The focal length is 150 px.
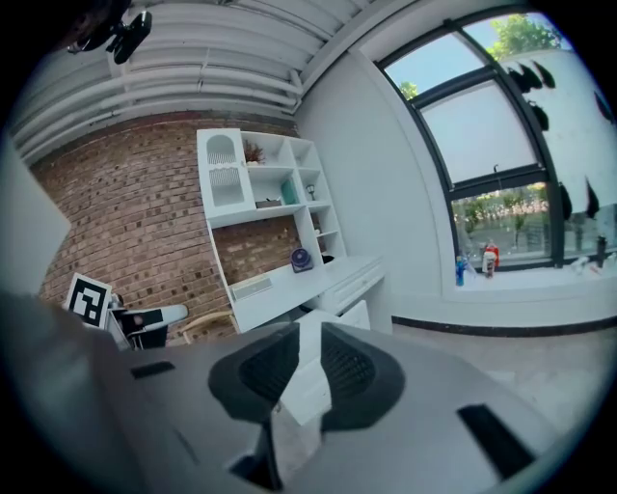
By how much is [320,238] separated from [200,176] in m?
1.109

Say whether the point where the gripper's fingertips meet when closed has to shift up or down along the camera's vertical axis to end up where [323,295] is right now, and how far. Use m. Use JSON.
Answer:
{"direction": "down", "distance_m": 0.179}

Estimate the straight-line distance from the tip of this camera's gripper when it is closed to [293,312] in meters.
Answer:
0.882

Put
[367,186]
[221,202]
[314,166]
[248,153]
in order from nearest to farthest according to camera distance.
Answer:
[221,202] < [248,153] < [367,186] < [314,166]

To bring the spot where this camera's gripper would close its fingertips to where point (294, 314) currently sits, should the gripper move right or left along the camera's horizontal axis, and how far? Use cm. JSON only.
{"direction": "left", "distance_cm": 9.3}

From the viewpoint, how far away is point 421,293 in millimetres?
948

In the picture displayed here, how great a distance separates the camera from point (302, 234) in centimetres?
123.3

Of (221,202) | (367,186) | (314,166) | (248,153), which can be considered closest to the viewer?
(221,202)

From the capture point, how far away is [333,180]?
1306 millimetres

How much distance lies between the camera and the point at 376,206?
3.545 feet

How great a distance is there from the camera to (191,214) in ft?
2.856

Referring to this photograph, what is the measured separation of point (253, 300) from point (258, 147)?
1.143 metres

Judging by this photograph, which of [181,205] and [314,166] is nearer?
[181,205]

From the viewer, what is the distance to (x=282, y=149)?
1116 millimetres

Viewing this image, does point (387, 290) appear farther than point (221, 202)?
Yes

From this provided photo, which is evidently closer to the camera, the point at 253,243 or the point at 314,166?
the point at 253,243

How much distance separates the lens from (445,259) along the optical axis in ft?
2.574

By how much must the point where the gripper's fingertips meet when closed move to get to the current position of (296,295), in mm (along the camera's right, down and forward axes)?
(-59, 181, 577)

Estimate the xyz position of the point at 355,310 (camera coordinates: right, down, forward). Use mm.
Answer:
(150, 210, 453)

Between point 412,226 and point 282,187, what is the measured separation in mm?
1071

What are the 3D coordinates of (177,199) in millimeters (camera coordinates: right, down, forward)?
(-959, -349, 814)

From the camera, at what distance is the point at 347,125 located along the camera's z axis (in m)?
1.048

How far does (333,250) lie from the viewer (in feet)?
4.448

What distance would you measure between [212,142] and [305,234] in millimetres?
964

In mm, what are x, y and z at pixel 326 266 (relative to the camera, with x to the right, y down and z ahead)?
(126, 151, 1120)

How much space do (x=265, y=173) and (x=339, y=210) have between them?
0.733m

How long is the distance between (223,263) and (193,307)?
1.248 ft
